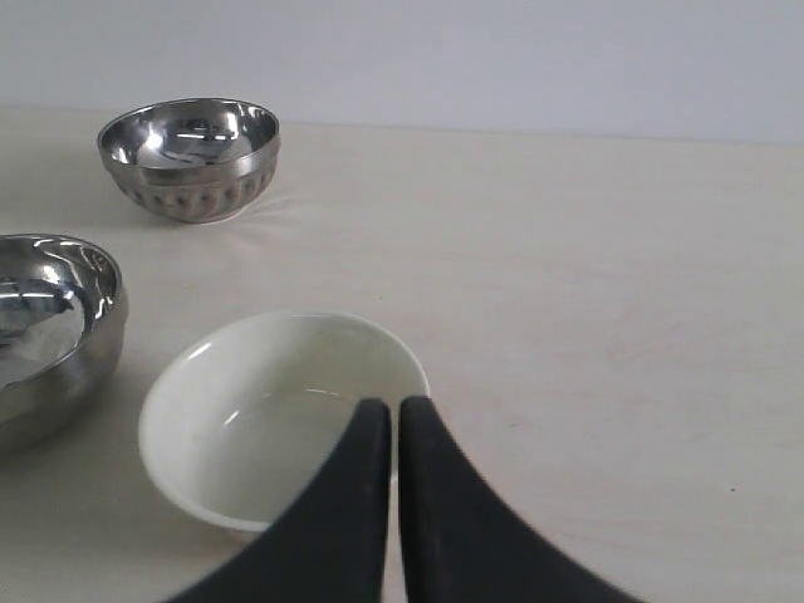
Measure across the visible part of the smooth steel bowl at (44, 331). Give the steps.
Real size ≈ 10.8 cm
Opposite edges: (64, 235), (64, 427)
Apparent size = 427 - 235 = 192 px
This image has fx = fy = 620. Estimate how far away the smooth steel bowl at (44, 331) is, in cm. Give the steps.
Distance = focal length × real size / apparent size = 620 × 10.8 / 192 = 34.9 cm
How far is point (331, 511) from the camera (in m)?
0.08
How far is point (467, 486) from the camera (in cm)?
8.4
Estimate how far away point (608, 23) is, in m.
0.59
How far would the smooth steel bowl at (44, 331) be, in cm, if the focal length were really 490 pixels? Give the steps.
Distance = focal length × real size / apparent size = 490 × 10.8 / 192 = 27.6 cm
